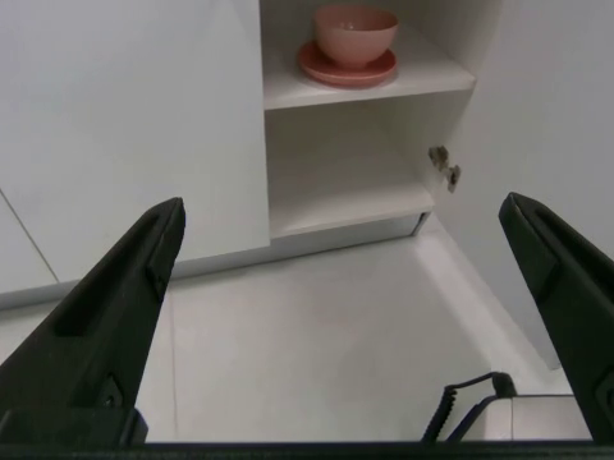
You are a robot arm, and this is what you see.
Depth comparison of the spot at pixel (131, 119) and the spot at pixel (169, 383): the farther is the spot at pixel (169, 383).
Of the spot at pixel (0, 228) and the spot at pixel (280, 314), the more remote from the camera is the spot at pixel (280, 314).
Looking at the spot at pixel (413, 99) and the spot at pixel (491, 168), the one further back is the spot at pixel (413, 99).
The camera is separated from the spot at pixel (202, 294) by 86.3 centimeters.
